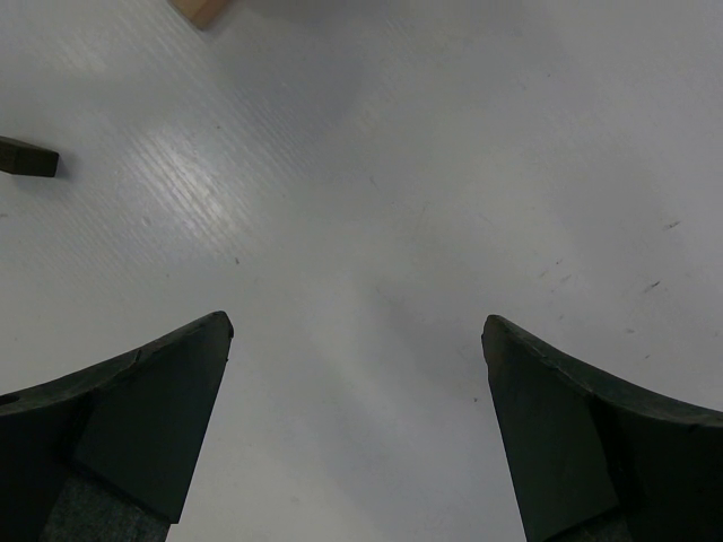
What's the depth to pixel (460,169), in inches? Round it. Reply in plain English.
Pixel (460,169) lies at roughly 10 in from the camera.
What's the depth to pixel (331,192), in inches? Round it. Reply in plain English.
Pixel (331,192) lies at roughly 10 in from the camera.
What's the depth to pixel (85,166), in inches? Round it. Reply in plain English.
Pixel (85,166) lies at roughly 10 in from the camera.
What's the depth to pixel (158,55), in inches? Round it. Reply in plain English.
Pixel (158,55) lies at roughly 9 in from the camera.
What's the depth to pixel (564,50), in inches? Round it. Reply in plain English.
Pixel (564,50) lies at roughly 9 in from the camera.
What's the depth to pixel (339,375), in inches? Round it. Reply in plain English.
Pixel (339,375) lies at roughly 10 in from the camera.
